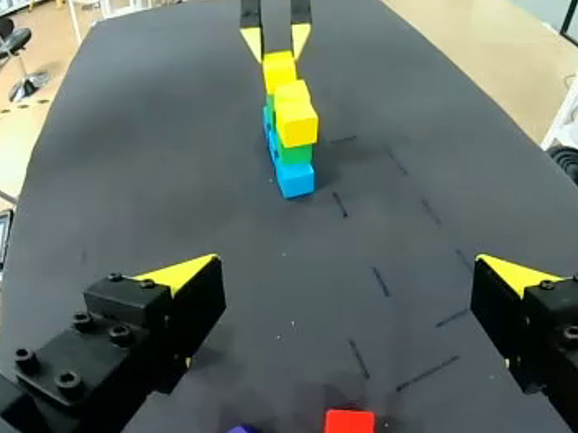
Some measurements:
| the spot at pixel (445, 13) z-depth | 2415 millimetres |
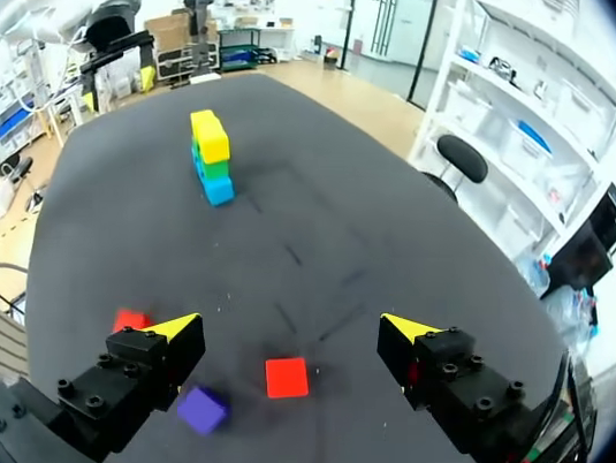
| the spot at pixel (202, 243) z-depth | 258 millimetres |
